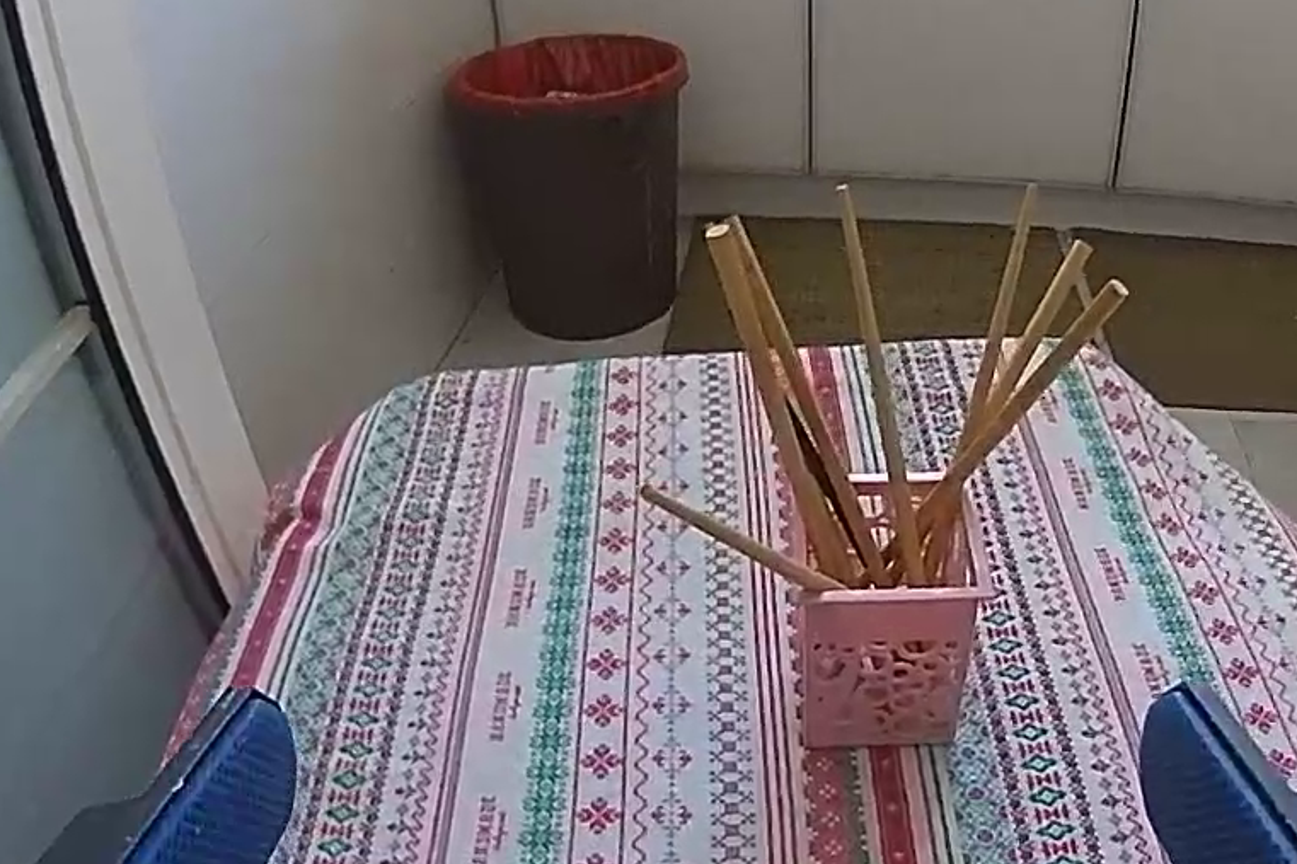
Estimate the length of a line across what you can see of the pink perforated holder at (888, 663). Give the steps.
Physical span ≈ 7.0 cm
Edges: (800, 623), (975, 620)
Span in the image = √((975 − 800)² + (623 − 620)²) = 175 px
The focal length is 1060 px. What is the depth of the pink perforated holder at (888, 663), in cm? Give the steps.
Distance = focal length × physical span ÷ span in the image = 1060 × 7.0 ÷ 175 = 42.4 cm
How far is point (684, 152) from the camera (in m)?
1.356
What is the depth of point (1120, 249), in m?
1.339
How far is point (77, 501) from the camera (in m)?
0.433
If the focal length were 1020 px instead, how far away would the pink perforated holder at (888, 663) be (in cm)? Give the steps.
Distance = focal length × physical span ÷ span in the image = 1020 × 7.0 ÷ 175 = 40.8 cm
